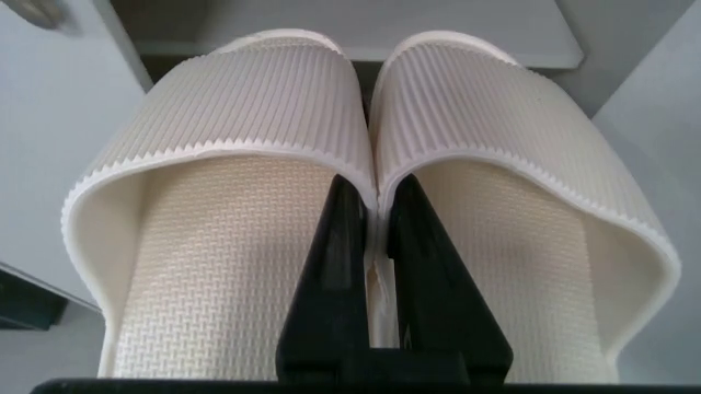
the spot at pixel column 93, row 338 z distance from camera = 70 cm.
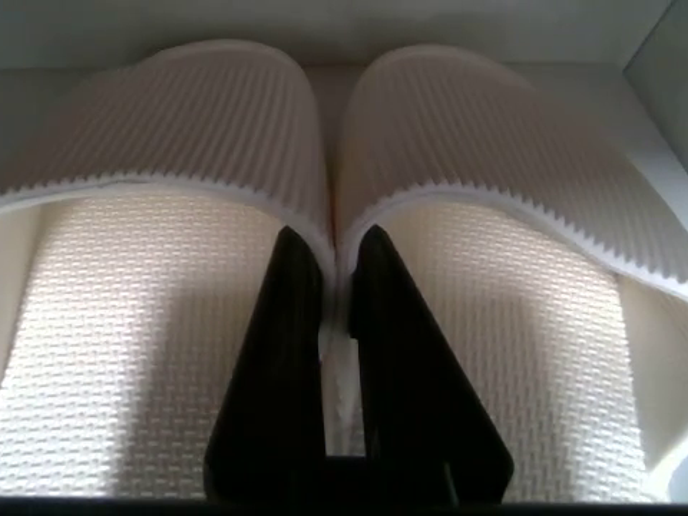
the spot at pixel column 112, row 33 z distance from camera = 19 cm.
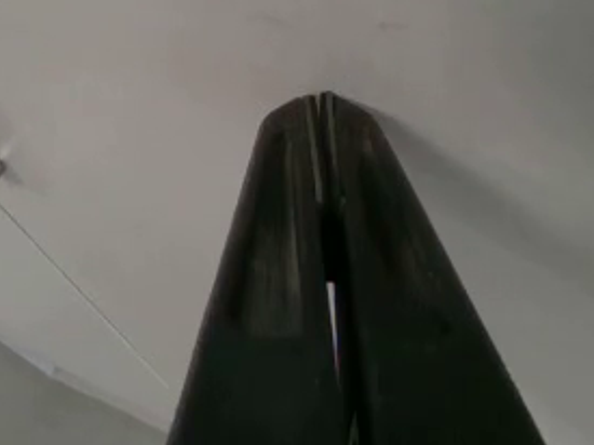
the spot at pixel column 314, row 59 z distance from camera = 14 cm.
